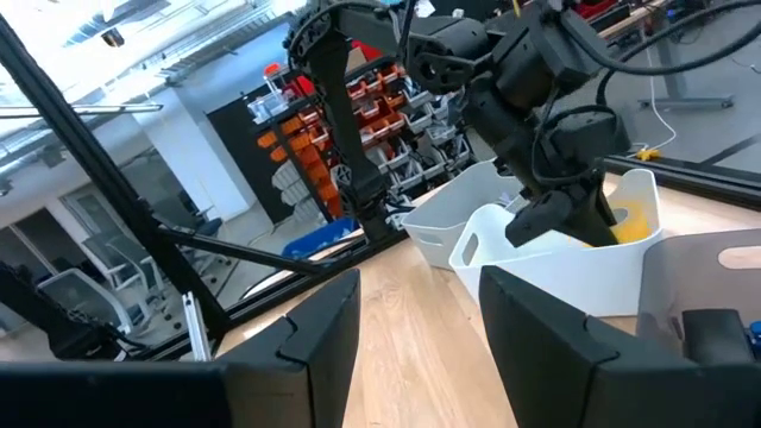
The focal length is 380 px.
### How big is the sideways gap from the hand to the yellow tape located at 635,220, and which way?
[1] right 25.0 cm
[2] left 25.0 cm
1

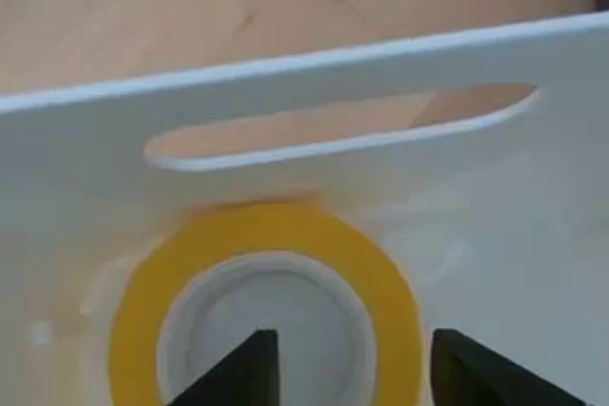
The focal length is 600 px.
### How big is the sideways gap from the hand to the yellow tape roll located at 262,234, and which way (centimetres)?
Left 1.7 cm

